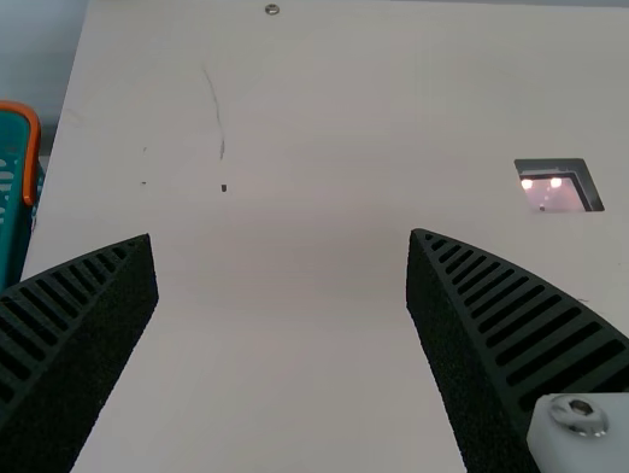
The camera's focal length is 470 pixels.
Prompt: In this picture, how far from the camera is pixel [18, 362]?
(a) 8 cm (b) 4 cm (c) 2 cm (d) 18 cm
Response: (a)

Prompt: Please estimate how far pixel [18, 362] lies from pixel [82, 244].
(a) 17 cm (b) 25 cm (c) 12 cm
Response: (b)

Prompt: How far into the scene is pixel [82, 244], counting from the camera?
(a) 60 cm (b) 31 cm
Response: (b)

